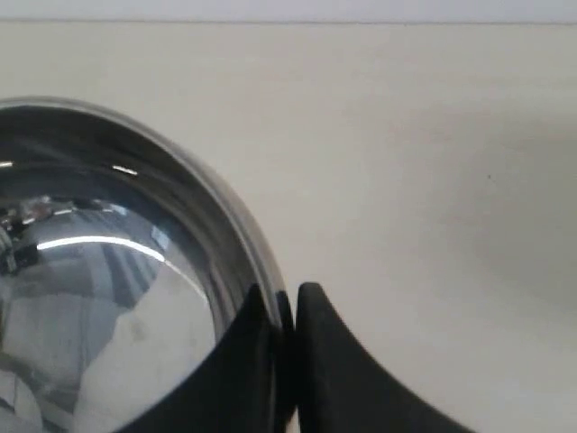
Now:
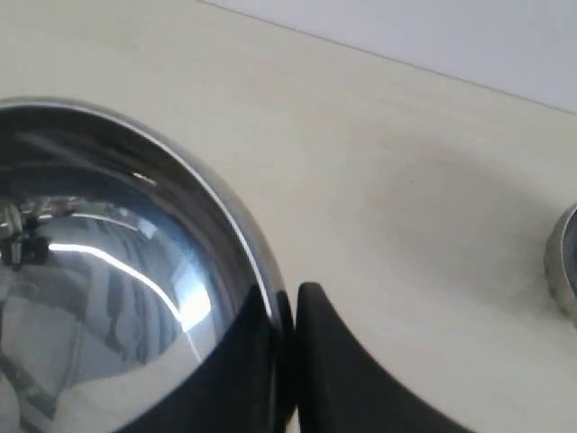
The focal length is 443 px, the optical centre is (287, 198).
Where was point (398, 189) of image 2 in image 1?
[476, 189]
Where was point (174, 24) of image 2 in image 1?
[137, 50]
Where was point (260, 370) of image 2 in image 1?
on the gripper
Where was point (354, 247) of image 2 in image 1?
[435, 287]
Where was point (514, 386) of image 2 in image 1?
out of view
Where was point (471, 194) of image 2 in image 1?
out of view
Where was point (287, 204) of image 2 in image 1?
[325, 245]
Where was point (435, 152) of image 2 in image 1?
[516, 123]
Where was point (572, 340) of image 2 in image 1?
out of view
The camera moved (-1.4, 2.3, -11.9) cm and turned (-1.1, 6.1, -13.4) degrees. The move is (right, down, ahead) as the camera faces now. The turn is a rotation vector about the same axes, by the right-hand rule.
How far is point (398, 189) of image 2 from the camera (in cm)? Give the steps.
In image 1: (476, 189)
Lens distortion: small
Corrected for the turn = (476, 189) rotated by (1.1, -6.1, 13.4) degrees = (421, 218)
Shift in y = 218 - 189 = 29 px
Pixels from centre = 218 - 198 = 20 px
Depth = (focal length * move down - pixels from centre * move ahead) / shift = (443 * 2.3 - 20 * (-11.9)) / 29 = (1018.9 - (-238)) / 29 = 1256.9 / 29 = 43.3 cm
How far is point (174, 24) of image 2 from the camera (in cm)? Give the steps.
In image 1: (137, 50)
Lens distortion: small
Corrected for the turn = (137, 50) rotated by (1.1, -6.1, 13.4) degrees = (123, -3)
Shift in x = 123 - 174 = -51 px
Pixels from centre = 123 - 287 = -164 px
Depth = (focal length * move right - pixels from centre * move ahead) / shift = (443 * (-1.4) - (-164) * (-11.9)) / (-51) = (-620.2 - 1951.6) / (-51) = -2571.8 / (-51) = 50.4 cm
